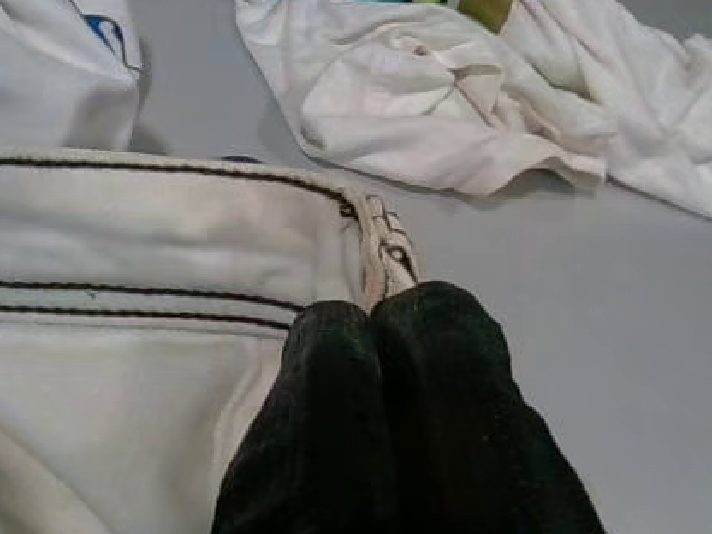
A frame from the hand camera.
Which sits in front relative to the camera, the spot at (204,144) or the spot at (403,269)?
The spot at (403,269)
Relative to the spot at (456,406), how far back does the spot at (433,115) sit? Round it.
22 centimeters
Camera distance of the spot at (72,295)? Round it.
14 centimeters
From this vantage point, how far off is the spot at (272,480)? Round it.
6 centimeters
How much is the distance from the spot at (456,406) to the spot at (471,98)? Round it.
25 centimeters
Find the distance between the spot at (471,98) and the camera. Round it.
30 centimeters
